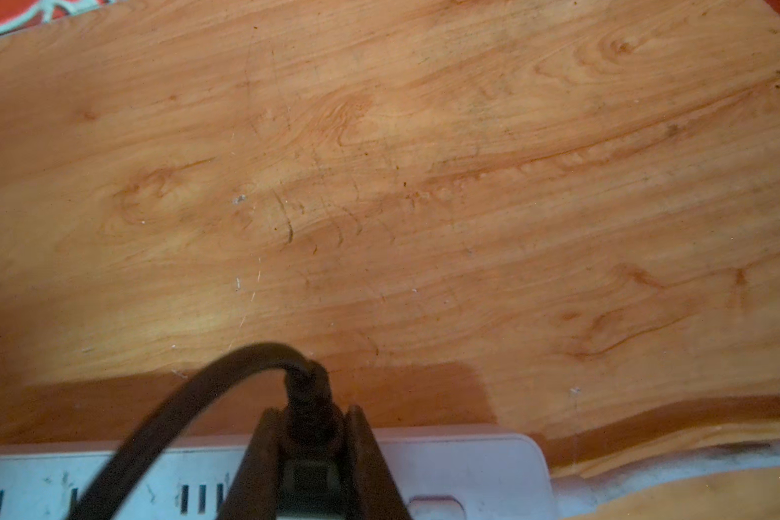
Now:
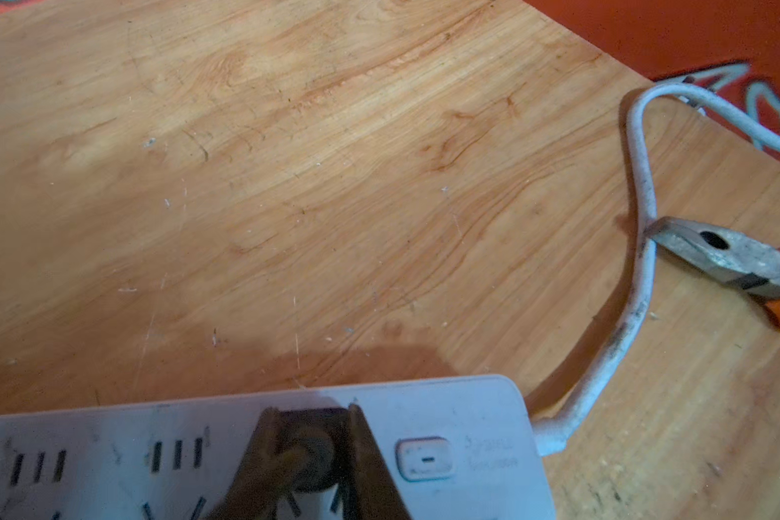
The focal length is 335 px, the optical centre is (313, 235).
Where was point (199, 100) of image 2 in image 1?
[302, 156]
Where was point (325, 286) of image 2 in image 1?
hidden
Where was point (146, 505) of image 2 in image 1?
moved
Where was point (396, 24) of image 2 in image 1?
[593, 91]
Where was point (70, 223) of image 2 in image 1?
[148, 276]
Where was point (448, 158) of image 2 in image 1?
[598, 343]
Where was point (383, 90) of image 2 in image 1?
[536, 201]
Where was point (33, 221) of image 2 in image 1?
[119, 261]
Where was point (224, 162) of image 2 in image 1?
[308, 252]
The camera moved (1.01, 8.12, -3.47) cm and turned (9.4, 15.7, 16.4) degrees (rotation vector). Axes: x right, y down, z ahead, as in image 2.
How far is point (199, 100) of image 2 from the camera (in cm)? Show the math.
In image 1: (302, 156)
Lens distortion: small, but non-square pixels can throw off triangulation
Depth by eye ≈ 21.7 cm
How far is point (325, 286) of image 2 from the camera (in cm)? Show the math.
In image 1: hidden, so can't triangulate
Depth by eye ≈ 16.2 cm
